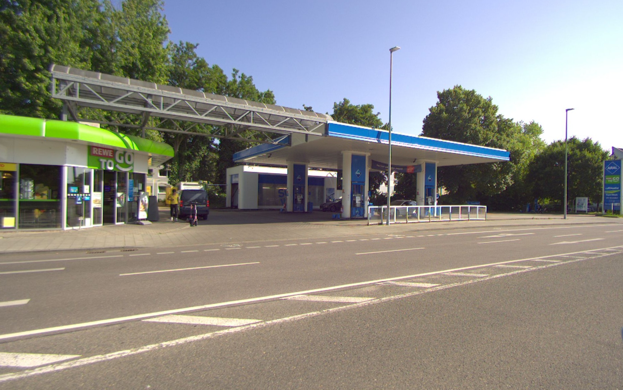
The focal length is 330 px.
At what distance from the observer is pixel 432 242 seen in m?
11.6

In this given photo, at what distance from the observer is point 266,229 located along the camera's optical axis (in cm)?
1541

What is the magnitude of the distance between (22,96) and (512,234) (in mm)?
31062

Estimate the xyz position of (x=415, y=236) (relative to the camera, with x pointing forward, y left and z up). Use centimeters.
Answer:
(1373, -431, -166)

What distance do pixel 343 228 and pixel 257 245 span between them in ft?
21.4

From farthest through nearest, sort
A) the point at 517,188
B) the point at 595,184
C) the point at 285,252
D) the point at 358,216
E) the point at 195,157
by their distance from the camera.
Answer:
the point at 517,188, the point at 595,184, the point at 195,157, the point at 358,216, the point at 285,252

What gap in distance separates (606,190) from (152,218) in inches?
2069

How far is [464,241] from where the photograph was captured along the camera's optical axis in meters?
12.0

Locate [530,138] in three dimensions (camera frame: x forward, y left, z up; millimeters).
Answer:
(57603, -38391, 9485)

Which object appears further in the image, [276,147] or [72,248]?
[276,147]

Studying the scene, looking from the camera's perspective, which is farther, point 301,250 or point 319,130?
point 319,130

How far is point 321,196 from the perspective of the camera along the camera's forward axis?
3947 cm

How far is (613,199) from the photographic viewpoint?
4168cm

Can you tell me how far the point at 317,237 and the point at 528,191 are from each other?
56.2 meters

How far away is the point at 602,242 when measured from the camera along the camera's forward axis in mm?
11856

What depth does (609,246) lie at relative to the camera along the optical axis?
10807 millimetres

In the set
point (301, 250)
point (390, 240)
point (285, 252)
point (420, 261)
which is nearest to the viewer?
point (420, 261)

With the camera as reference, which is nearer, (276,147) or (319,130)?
(319,130)

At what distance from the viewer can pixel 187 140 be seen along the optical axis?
44723mm

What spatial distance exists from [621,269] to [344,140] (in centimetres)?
1470

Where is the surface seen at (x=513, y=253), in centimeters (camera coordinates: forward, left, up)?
(902, -553, -156)

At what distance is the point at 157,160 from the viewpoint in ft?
70.9

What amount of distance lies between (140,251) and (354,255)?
597 cm
